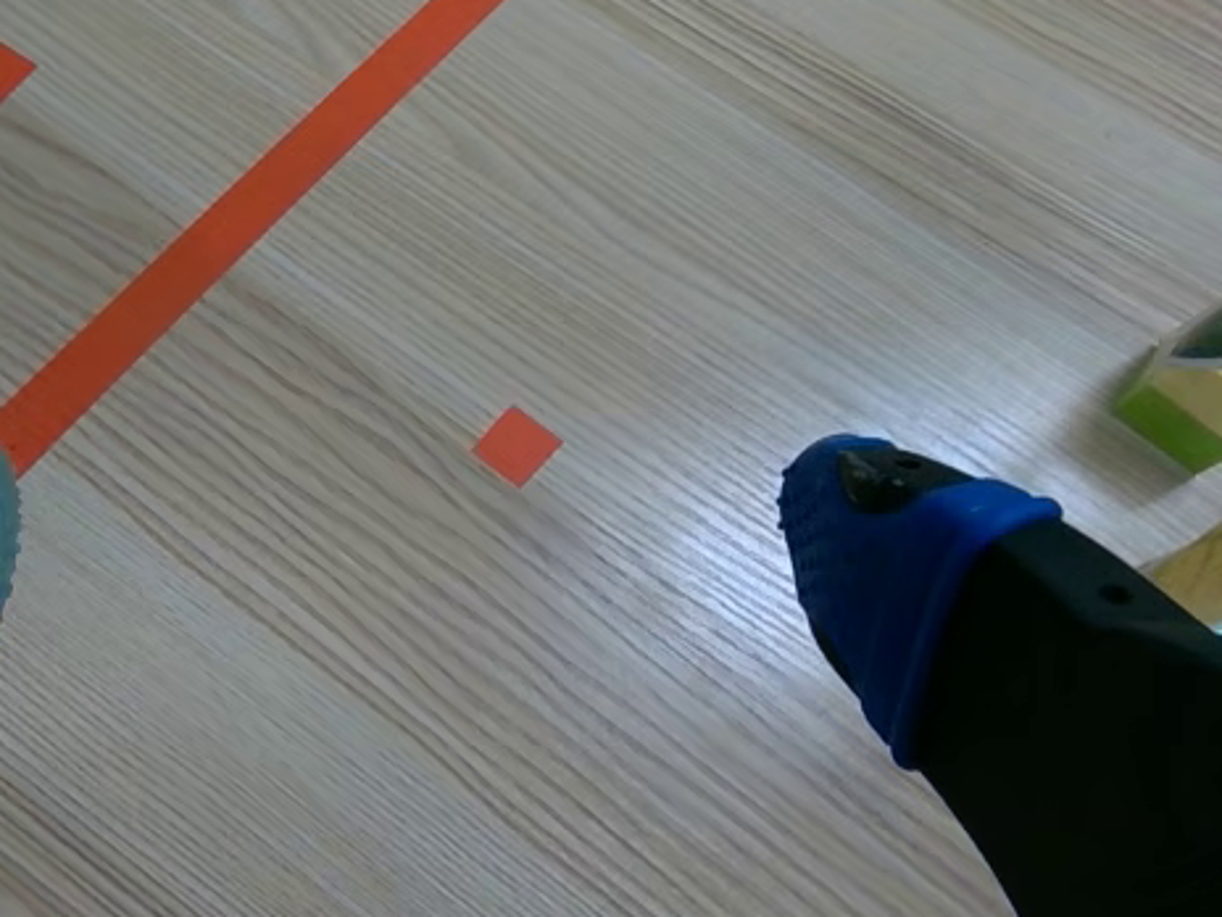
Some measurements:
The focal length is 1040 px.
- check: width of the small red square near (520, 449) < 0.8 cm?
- no
